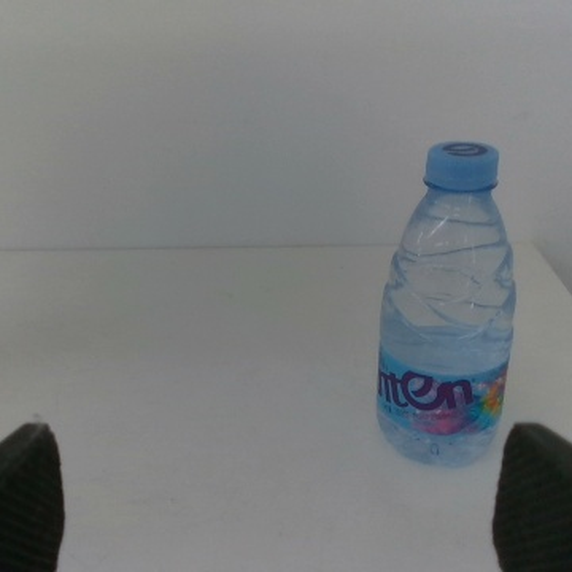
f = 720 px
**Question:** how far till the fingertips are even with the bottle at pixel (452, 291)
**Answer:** 0.211 metres

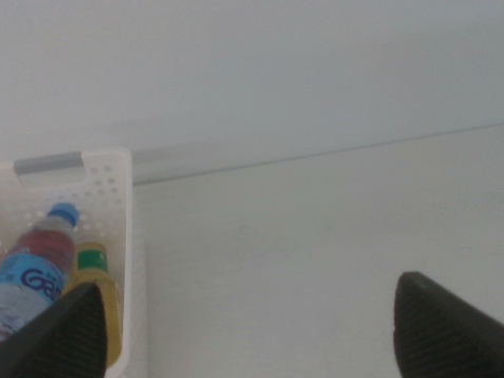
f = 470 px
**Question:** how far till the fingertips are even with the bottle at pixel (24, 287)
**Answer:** 0.283 metres

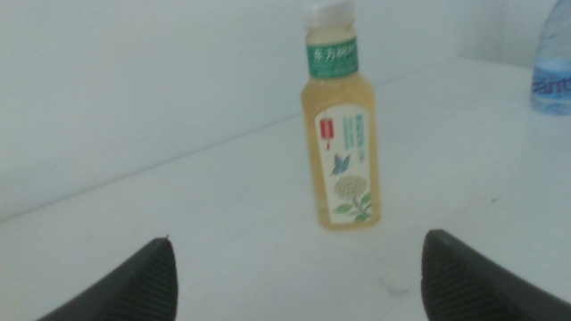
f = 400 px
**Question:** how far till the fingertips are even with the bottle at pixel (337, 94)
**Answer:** 0.208 metres

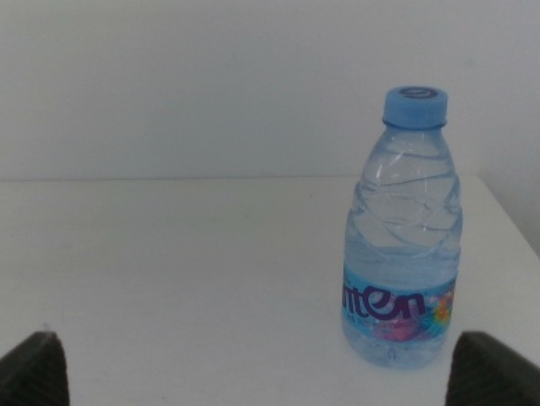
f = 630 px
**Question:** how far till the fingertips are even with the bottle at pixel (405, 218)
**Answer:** 0.211 metres

